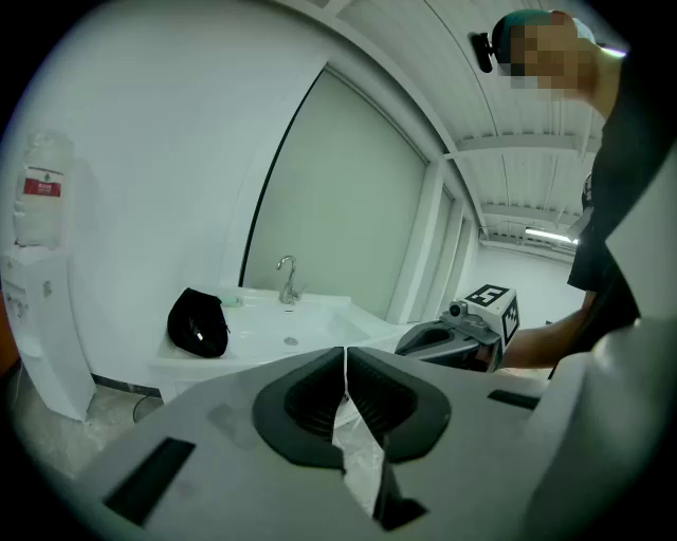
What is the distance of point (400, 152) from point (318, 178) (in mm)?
1061

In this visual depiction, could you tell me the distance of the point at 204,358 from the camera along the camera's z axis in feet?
0.97

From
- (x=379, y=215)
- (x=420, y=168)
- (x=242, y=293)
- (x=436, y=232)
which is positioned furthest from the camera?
(x=436, y=232)

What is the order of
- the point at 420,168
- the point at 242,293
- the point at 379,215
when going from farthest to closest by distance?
the point at 420,168 → the point at 379,215 → the point at 242,293

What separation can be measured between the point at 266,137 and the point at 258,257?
0.64 metres

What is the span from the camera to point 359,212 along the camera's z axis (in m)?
1.23

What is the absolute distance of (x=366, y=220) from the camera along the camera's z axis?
4.241ft

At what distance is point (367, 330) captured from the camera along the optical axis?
0.80 m

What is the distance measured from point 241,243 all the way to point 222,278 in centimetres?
19.2

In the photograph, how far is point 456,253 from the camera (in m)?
2.81

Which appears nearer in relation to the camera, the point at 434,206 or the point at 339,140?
the point at 339,140

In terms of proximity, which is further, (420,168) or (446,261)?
(446,261)

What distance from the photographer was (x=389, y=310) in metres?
1.79

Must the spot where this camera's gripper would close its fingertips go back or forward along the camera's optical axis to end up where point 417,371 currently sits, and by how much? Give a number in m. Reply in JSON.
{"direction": "back", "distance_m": 0.045}

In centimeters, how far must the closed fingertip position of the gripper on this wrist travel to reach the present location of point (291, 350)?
69.0

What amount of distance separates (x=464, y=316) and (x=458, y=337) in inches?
1.62

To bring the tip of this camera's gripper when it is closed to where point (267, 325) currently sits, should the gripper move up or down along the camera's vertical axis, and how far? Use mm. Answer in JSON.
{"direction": "down", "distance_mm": 218}

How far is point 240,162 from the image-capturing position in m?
0.59

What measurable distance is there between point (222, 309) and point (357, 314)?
74.0 centimetres

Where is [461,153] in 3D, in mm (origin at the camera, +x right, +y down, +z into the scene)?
(1471, -1420, 1405)

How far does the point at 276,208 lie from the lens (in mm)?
865

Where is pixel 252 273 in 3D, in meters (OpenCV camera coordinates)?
(-0.512, 0.018, 0.855)

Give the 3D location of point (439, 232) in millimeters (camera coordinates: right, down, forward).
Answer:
(1516, -570, 2196)

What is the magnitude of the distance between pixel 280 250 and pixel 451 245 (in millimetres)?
2543

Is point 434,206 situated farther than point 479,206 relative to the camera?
No

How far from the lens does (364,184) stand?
47.32 inches

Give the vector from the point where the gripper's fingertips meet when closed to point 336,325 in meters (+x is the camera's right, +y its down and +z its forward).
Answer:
(-0.030, 0.269, 0.777)
